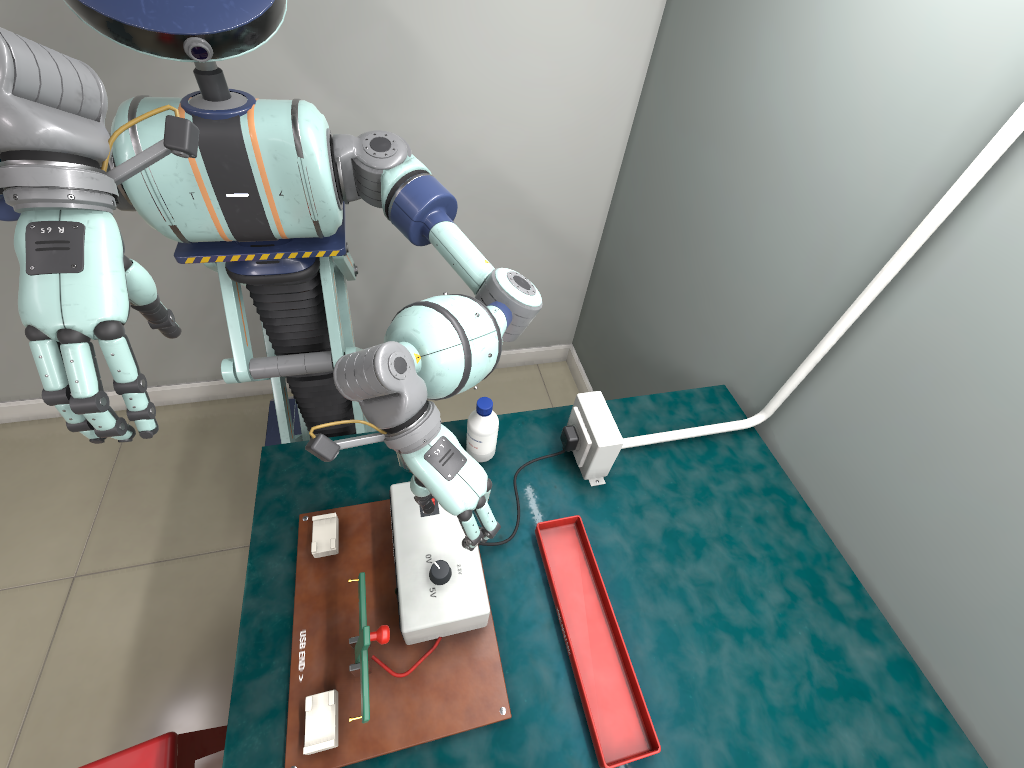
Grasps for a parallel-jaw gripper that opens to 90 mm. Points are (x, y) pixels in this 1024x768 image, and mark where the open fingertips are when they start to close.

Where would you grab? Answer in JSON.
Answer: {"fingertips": [[299, 727], [347, 715]]}

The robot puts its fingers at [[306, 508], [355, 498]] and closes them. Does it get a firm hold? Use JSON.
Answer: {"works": false, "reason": "misses"}

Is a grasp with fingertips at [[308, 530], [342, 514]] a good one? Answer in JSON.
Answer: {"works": true}

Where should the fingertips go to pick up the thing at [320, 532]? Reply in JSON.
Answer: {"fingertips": [[307, 540], [344, 534]]}

